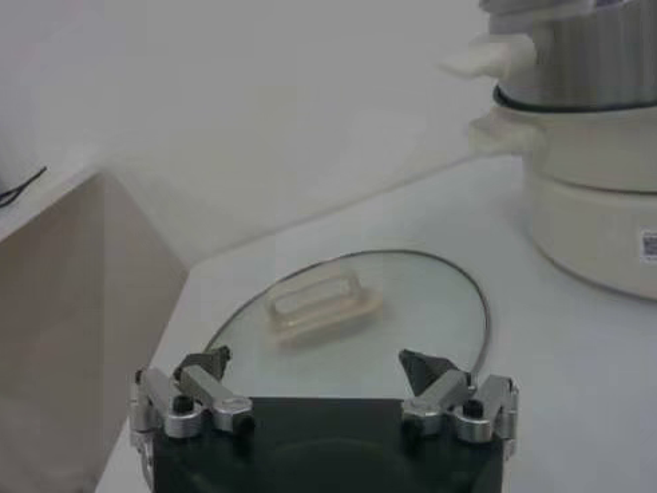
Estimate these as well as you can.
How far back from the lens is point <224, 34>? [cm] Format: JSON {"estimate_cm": 57}
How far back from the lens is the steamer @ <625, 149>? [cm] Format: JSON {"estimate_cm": 27}
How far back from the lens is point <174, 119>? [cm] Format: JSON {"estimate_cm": 61}
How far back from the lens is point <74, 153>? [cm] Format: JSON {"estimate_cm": 62}
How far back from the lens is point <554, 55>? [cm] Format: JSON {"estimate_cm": 28}
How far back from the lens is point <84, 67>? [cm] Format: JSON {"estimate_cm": 57}
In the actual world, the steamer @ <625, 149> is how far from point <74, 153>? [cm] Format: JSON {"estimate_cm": 66}
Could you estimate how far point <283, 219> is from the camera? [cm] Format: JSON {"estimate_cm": 68}
